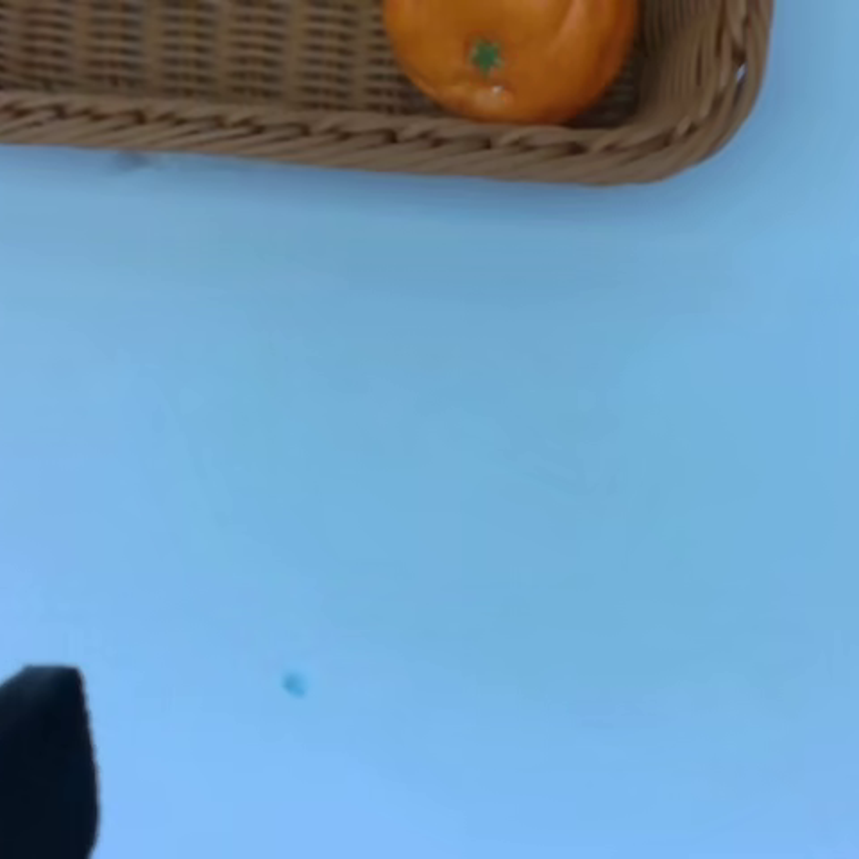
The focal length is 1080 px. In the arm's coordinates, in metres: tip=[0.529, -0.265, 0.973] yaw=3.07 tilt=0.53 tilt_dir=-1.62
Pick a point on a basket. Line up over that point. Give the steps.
Basket: pixel (337, 144)
Spot straight below the gripper: (481, 628)
Offset right in the image ≈ -0.044 m
Offset up in the image ≈ 0.150 m
Image right, in the arm's axes = (cos(yaw), sin(yaw)) = (cos(3.07), sin(3.07)) = (-0.997, 0.072)
Image up, in the arm's axes = (-sin(yaw), cos(yaw)) = (-0.072, -0.997)
Move = offset right × image right + offset up × image up = -0.044 × (-0.997, 0.072) + 0.150 × (-0.072, -0.997) = (0.033, -0.153) m
New position = tip + move = (0.529, -0.265) + (0.033, -0.153) = (0.562, -0.418) m
Length of the move = √(0.033² + (-0.153)²) = 0.157 m
Lined up before moving (within 0.02 m)? 0.157 ≥ 0.02, so no
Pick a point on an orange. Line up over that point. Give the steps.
Orange: pixel (505, 43)
Spot straight below the gripper: (481, 628)
Offset right in the image ≈ 0.008 m
Offset up in the image ≈ 0.180 m
Image right, in the arm's axes = (cos(yaw), sin(yaw)) = (cos(3.07), sin(3.07)) = (-0.997, 0.072)
Image up, in the arm's axes = (-sin(yaw), cos(yaw)) = (-0.072, -0.997)
Move = offset right × image right + offset up × image up = 0.008 × (-0.997, 0.072) + 0.180 × (-0.072, -0.997) = (-0.021, -0.179) m
New position = tip + move = (0.529, -0.265) + (-0.021, -0.179) = (0.508, -0.444) m
Length of the move = √((-0.021)² + (-0.179)²) = 0.180 m
Lined up before moving (within 0.02 m)? 0.180 ≥ 0.02, so no
